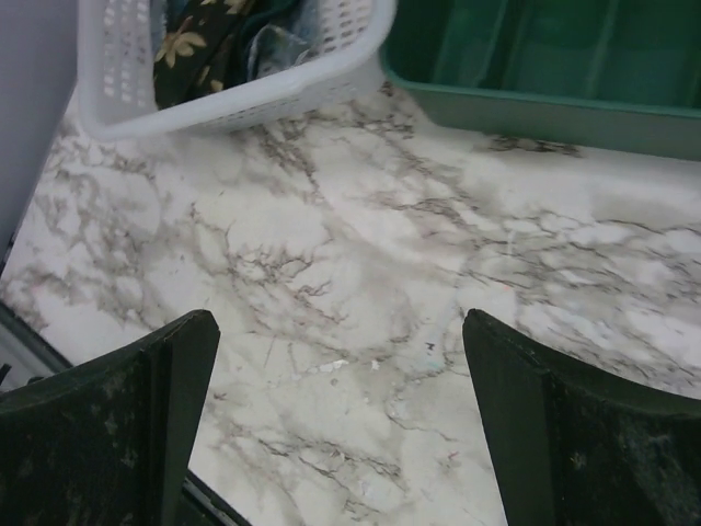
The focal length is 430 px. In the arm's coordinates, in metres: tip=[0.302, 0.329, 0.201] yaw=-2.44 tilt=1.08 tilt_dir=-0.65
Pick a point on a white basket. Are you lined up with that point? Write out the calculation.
White basket: at (115, 57)
Going straight down, the gripper lands at: (444, 329)
Error right in the picture ≈ -0.248 m
Error up in the picture ≈ 0.235 m
Picture right, in the arm's axes = (cos(yaw), sin(yaw)) = (cos(-2.44), sin(-2.44)) = (-0.764, -0.645)
Picture up, in the arm's axes = (-sin(yaw), cos(yaw)) = (0.645, -0.764)
Move = error right × picture right + error up × picture up = -0.248 × (-0.764, -0.645) + 0.235 × (0.645, -0.764) = (0.341, -0.020) m
Goal = tip + move = (0.302, 0.329) + (0.341, -0.020) = (0.643, 0.309) m
Distance to move = √(0.341² + (-0.020)²) = 0.342 m
Lined up (within 0.02 m)? 0.342 ≥ 0.02, so no
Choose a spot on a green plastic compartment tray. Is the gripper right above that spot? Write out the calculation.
Green plastic compartment tray: at (602, 73)
Going straight down, the gripper lands at: (444, 329)
Error right in the picture ≈ 0.119 m
Error up in the picture ≈ 0.165 m
Picture right, in the arm's axes = (cos(yaw), sin(yaw)) = (cos(-2.44), sin(-2.44)) = (-0.764, -0.645)
Picture up, in the arm's axes = (-sin(yaw), cos(yaw)) = (0.645, -0.764)
Move = error right × picture right + error up × picture up = 0.119 × (-0.764, -0.645) + 0.165 × (0.645, -0.764) = (0.016, -0.203) m
Goal = tip + move = (0.302, 0.329) + (0.016, -0.203) = (0.318, 0.126) m
Distance to move = √(0.016² + (-0.203)²) = 0.204 m
Lined up (within 0.02 m)? 0.204 ≥ 0.02, so no
